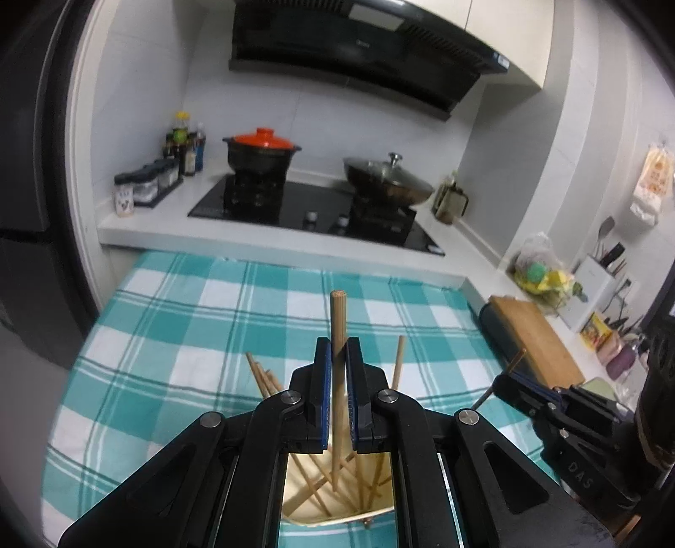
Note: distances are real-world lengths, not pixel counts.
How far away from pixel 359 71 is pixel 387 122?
0.269 metres

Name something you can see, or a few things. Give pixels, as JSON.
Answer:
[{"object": "wooden chopstick", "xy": [338, 321]}]

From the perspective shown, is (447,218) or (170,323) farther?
(447,218)

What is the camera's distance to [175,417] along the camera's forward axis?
0.264 metres

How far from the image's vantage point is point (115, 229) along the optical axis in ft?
1.508

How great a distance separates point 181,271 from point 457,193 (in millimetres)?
1055

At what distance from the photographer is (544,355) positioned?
43.4 centimetres

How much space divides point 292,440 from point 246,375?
32.7cm

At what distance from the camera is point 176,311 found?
1.336 feet

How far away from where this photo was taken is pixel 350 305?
546 millimetres

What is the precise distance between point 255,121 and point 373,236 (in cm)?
67.1

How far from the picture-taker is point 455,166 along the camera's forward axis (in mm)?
1056

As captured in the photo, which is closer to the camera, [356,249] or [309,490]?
[309,490]

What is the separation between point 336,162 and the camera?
1014mm

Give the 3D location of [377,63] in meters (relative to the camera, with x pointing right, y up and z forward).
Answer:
(0.146, 0.740, 0.657)

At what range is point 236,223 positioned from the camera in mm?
604

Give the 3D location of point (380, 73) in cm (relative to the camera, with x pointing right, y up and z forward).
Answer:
(15.9, 72.3, 69.3)

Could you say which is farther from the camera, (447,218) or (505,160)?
(447,218)
